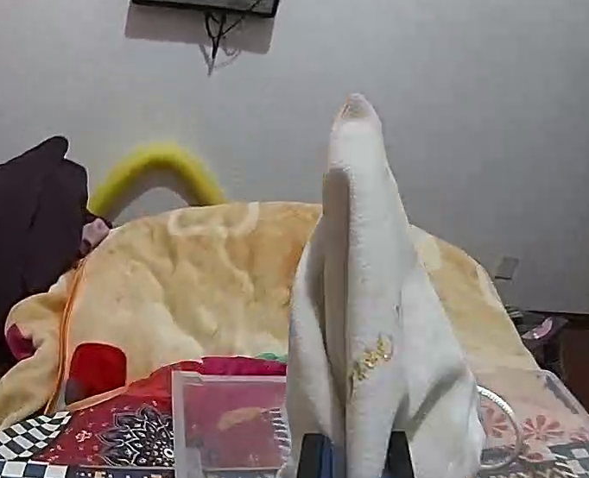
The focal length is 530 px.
**Question:** Can you tell how far the spot at pixel column 92, row 114 is from the camera in feet?
**Answer:** 4.8 ft

**Question:** Say the depth of the spot at pixel column 127, row 68. Give it in feet.
**Answer:** 4.7 ft

**Question:** How far from the camera would you say the spot at pixel column 308, row 457 is in feet?
**Answer:** 0.3 ft

**Question:** What is the depth value of the spot at pixel column 91, row 113 in feet?
**Answer:** 4.8 ft

